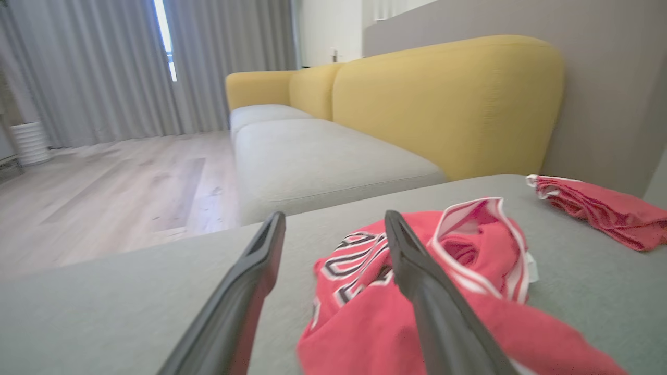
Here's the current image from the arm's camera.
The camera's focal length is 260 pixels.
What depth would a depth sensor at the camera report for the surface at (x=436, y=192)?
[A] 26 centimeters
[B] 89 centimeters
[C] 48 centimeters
C
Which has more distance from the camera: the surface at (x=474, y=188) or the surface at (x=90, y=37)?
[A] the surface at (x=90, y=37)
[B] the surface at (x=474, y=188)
A
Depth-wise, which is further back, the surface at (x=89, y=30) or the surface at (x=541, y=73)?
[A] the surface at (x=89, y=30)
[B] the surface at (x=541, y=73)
A
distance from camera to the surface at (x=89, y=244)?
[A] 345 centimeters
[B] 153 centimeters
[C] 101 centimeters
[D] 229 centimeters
C
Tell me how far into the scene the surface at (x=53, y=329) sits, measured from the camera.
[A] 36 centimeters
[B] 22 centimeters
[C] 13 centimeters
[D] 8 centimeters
B
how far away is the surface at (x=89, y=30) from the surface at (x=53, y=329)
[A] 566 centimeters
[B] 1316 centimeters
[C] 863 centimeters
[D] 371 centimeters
D
